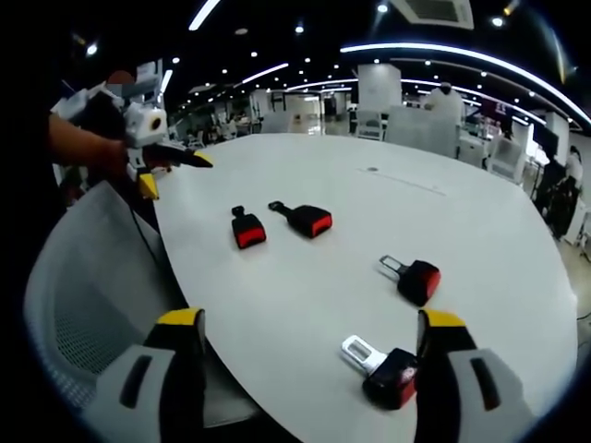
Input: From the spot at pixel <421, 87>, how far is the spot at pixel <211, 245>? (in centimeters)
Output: About 696.7 cm, straight-line.
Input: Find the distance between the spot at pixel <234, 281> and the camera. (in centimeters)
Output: It's roughly 24.9 cm from the lens.
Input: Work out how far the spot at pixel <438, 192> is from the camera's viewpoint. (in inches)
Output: 17.4 in.
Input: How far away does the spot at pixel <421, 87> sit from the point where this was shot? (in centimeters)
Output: 405.0 cm, roughly.
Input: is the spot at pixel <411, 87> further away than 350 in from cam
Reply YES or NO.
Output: NO
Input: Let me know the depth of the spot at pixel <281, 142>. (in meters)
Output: Close to 1.164 m.
